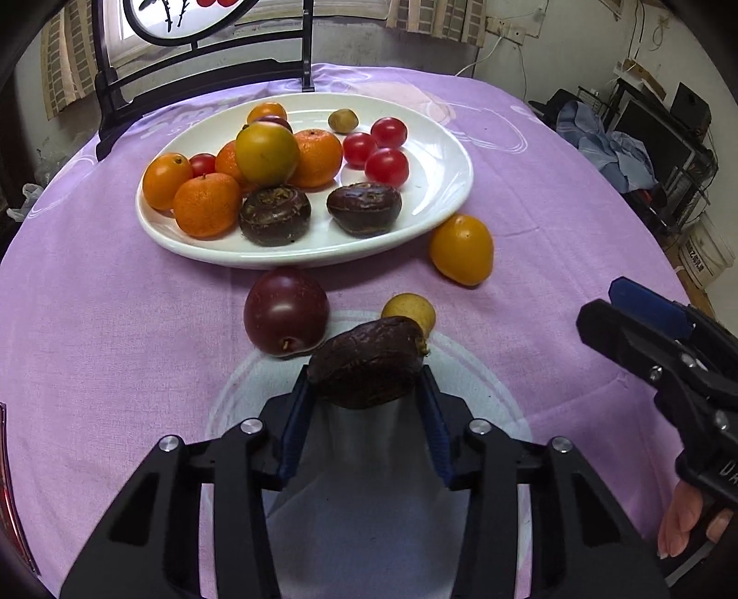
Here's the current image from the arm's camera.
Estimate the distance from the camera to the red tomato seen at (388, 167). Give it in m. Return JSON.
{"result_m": 0.176}
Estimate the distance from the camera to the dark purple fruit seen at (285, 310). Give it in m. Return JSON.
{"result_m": 0.110}
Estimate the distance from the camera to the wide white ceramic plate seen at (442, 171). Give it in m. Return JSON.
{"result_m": 0.200}
